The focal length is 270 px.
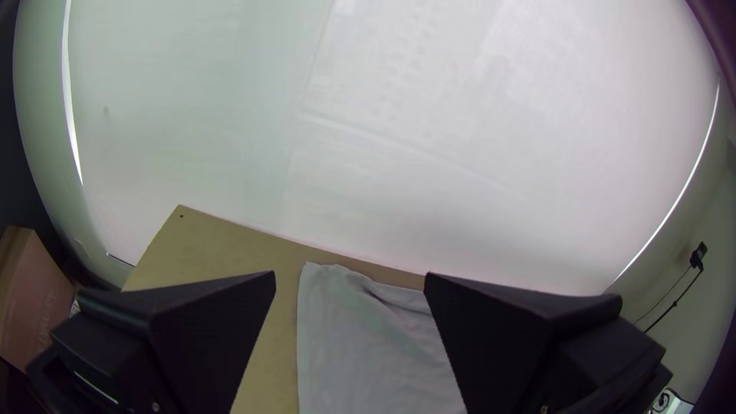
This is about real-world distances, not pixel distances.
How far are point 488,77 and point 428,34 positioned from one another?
0.110m

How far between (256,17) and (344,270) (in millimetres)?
439

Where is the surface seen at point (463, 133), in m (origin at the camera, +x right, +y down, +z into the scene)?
(0.173, -0.118, 0.372)

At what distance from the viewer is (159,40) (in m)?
0.275

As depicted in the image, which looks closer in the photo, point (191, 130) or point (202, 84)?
point (202, 84)

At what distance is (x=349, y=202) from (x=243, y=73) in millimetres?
274

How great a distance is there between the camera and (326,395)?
29.6 cm

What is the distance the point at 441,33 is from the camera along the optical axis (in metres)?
0.282

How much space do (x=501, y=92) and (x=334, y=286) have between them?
16.36 inches

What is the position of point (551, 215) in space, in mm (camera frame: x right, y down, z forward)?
(437, 11, 459)

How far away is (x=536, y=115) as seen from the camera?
1.102 feet

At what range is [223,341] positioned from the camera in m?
0.063

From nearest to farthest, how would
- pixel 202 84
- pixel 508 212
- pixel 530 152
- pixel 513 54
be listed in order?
pixel 513 54 < pixel 202 84 < pixel 530 152 < pixel 508 212

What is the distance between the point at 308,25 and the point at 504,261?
61.4cm

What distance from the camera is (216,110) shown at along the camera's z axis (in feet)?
1.182

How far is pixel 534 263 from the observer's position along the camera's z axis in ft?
1.816

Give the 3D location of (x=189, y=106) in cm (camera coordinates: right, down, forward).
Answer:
(-26.5, -17.1, 35.2)

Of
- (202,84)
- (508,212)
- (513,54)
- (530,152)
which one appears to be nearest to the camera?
(513,54)

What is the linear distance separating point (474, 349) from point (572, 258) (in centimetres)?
76.4

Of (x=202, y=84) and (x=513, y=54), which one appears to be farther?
(x=202, y=84)

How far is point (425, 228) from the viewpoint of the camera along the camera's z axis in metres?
0.490

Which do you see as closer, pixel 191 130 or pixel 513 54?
pixel 513 54

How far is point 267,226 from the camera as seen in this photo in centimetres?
49.9
